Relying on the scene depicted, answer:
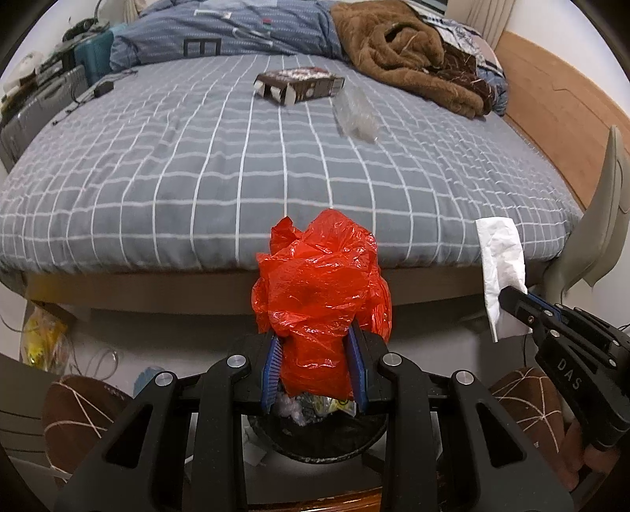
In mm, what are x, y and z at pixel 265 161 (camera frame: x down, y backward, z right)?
(-113, -262, -55)

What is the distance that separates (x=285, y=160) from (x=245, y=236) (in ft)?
0.348

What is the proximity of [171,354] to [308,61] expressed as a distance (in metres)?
1.045

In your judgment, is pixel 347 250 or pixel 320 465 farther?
pixel 320 465

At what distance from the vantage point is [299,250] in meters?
0.102

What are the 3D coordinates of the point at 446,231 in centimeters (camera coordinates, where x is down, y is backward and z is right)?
(-3.6, -28.3, 17.5)

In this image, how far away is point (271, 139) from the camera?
29.6 cm

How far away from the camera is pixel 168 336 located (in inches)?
23.66

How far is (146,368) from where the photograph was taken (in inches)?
21.07

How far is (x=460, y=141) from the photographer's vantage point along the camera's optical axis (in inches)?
17.31

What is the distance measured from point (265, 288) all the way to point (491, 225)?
6.57 inches

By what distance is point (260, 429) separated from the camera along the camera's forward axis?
32.3 centimetres

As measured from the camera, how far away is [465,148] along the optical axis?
0.427m

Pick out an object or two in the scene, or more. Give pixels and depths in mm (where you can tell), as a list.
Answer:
- crumpled red bag [321, 292]: 93 mm
- black bin [315, 437]: 406 mm
- clear plastic wrapper [354, 114]
- brown box [299, 85]: 335 mm
- brown blanket [414, 71]: 556 mm

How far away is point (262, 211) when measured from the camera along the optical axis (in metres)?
0.237

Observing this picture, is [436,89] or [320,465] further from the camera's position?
[436,89]

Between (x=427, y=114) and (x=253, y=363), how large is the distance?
656 millimetres
